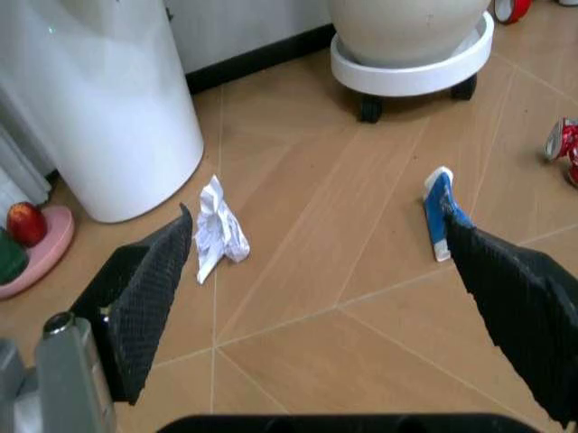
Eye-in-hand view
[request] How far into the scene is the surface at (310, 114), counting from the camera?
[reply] The depth is 0.823 metres.
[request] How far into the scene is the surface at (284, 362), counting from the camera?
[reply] The depth is 0.431 metres.
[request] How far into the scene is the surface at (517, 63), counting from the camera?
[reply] The depth is 0.758 metres.
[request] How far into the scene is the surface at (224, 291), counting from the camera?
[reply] The depth is 0.528 metres.
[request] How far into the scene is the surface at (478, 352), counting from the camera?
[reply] The depth is 0.385 metres.
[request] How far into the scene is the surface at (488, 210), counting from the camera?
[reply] The depth is 0.513 metres.
